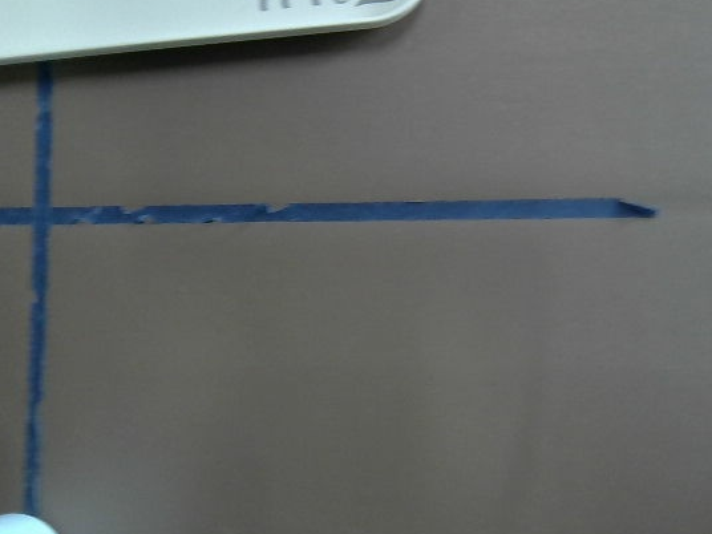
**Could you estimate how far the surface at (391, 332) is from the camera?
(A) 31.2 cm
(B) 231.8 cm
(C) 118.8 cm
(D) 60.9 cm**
(A) 31.2 cm

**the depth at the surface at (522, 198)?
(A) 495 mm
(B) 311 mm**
(B) 311 mm

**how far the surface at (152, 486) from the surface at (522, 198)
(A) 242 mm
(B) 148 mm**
(A) 242 mm

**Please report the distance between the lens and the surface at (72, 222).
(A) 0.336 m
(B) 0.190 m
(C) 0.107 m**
(A) 0.336 m

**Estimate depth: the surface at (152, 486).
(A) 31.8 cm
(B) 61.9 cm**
(A) 31.8 cm

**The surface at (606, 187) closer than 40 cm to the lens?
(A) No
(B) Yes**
(B) Yes

